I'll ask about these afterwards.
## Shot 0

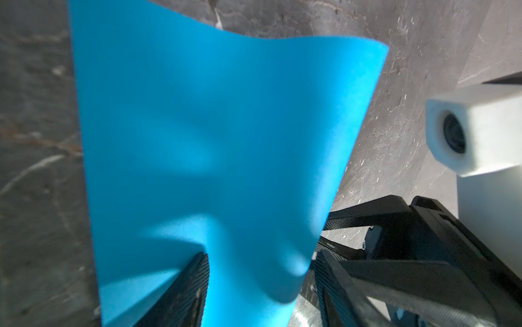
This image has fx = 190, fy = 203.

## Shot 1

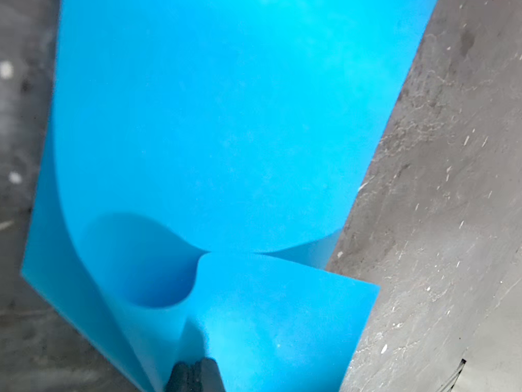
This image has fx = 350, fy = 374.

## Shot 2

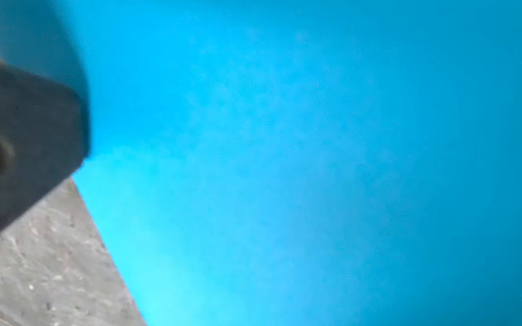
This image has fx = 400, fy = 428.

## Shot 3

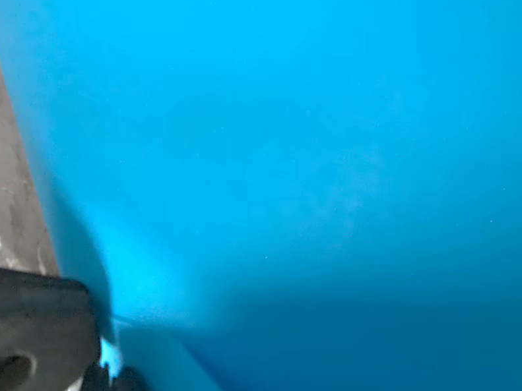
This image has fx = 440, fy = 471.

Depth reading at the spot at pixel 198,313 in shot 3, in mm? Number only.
75

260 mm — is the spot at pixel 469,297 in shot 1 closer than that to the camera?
no

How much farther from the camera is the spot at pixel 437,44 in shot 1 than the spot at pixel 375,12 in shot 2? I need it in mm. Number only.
84

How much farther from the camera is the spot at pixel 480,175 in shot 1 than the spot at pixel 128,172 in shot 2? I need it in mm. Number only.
177

